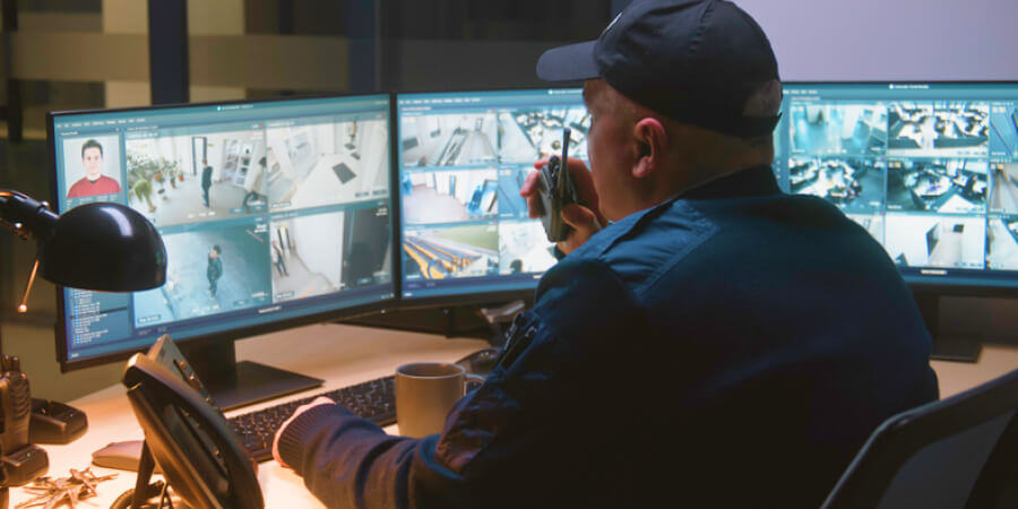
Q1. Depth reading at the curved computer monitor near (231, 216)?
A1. ~7.5 feet.

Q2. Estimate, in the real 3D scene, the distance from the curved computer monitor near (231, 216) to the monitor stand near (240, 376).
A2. ~0.9 feet.

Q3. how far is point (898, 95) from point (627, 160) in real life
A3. ~3.4 feet.

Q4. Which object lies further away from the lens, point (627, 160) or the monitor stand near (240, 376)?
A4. The monitor stand near (240, 376).

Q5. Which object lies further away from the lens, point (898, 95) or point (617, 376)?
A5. Point (898, 95).

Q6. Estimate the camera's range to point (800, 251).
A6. ~5.5 feet.

